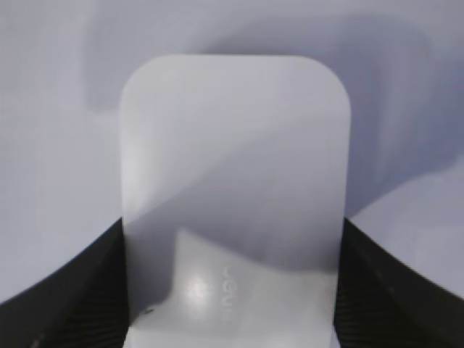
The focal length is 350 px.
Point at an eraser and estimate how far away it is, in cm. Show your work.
Location: (232, 160)
Edge pixels: (122, 201), (344, 201)
Size in pixels = 344 - 122 = 222 px
True size ≈ 6.1 cm
Depth = focal length · true size / size in pixels = 350 · 6.1 / 222 = 9.6 cm
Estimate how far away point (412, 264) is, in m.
0.160
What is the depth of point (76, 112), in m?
0.133
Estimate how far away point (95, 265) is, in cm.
8.4
